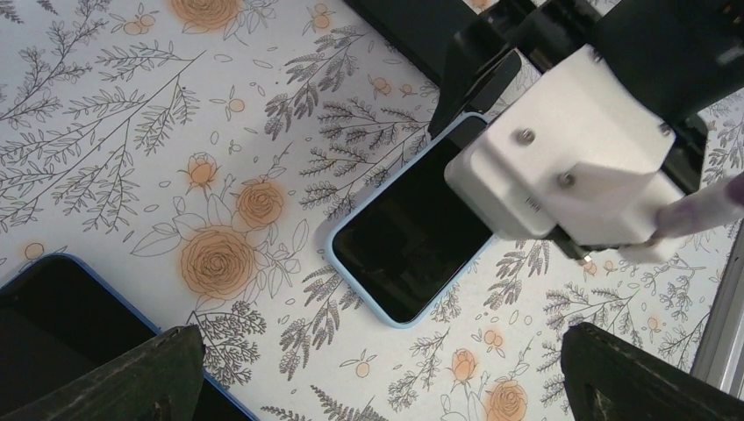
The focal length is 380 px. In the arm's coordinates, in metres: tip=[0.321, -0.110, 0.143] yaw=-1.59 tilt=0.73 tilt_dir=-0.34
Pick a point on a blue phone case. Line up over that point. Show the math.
Blue phone case: at (81, 263)
Spot straight below the gripper: (318, 325)
Gap right in the image ≈ -0.123 m
Gap up in the image ≈ 0.032 m
Image right, in the arm's axes = (cos(yaw), sin(yaw)) = (cos(-1.59), sin(-1.59)) = (-0.019, -1.000)
Image up, in the arm's axes = (-sin(yaw), cos(yaw)) = (1.000, -0.019)
Move = gap right × image right + gap up × image up = -0.123 × (-0.019, -1.000) + 0.032 × (1.000, -0.019) = (0.034, 0.122) m
Goal = tip + move = (0.321, -0.110) + (0.034, 0.122) = (0.355, 0.012) m
Length of the move = √(0.034² + 0.122²) = 0.127 m
Already lined up (within 0.02 m)? 0.127 ≥ 0.02, so no
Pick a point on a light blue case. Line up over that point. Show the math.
Light blue case: at (339, 267)
Spot straight below the gripper: (318, 325)
Gap right in the image ≈ 0.010 m
Gap up in the image ≈ 0.033 m
Image right, in the arm's axes = (cos(yaw), sin(yaw)) = (cos(-1.59), sin(-1.59)) = (-0.019, -1.000)
Image up, in the arm's axes = (-sin(yaw), cos(yaw)) = (1.000, -0.019)
Move = gap right × image right + gap up × image up = 0.010 × (-0.019, -1.000) + 0.033 × (1.000, -0.019) = (0.033, -0.011) m
Goal = tip + move = (0.321, -0.110) + (0.033, -0.011) = (0.354, -0.121) m
Length of the move = √(0.033² + (-0.011)²) = 0.035 m
Already lined up (within 0.02 m)? 0.035 ≥ 0.02, so no
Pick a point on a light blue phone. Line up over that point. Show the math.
Light blue phone: at (409, 240)
Spot straight below the gripper: (318, 325)
Gap right in the image ≈ 0.054 m
Gap up in the image ≈ 0.050 m
Image right, in the arm's axes = (cos(yaw), sin(yaw)) = (cos(-1.59), sin(-1.59)) = (-0.019, -1.000)
Image up, in the arm's axes = (-sin(yaw), cos(yaw)) = (1.000, -0.019)
Move = gap right × image right + gap up × image up = 0.054 × (-0.019, -1.000) + 0.050 × (1.000, -0.019) = (0.049, -0.055) m
Goal = tip + move = (0.321, -0.110) + (0.049, -0.055) = (0.370, -0.165) m
Length of the move = √(0.049² + (-0.055)²) = 0.074 m
Already lined up (within 0.02 m)? 0.074 ≥ 0.02, so no
